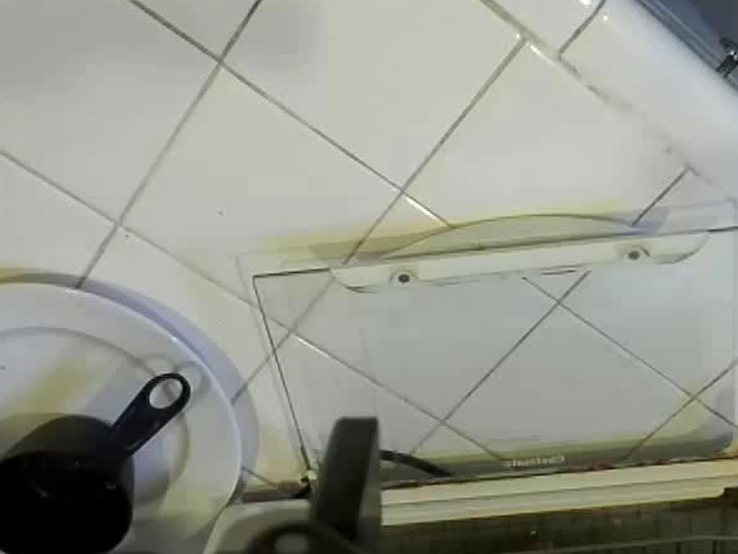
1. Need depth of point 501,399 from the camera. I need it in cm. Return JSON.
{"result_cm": 55.6}
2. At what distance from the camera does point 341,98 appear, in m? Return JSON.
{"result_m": 0.475}
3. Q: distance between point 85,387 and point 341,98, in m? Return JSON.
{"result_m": 0.242}
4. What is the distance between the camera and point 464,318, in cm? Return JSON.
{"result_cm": 53.1}
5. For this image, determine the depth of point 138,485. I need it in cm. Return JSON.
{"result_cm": 60.6}
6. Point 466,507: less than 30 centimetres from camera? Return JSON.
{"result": false}
